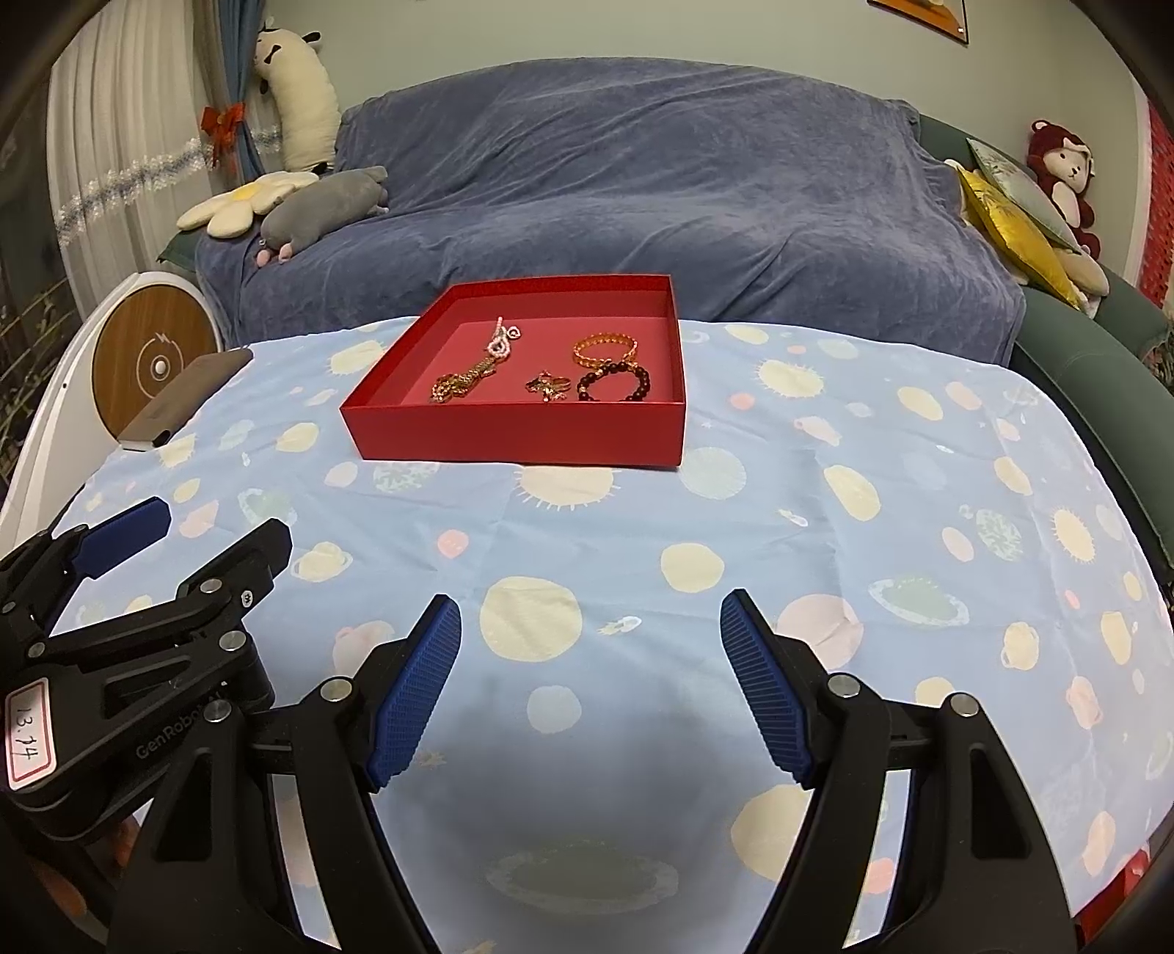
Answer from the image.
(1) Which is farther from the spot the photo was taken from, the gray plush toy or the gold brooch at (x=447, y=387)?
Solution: gray plush toy
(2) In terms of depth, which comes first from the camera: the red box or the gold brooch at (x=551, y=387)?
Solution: red box
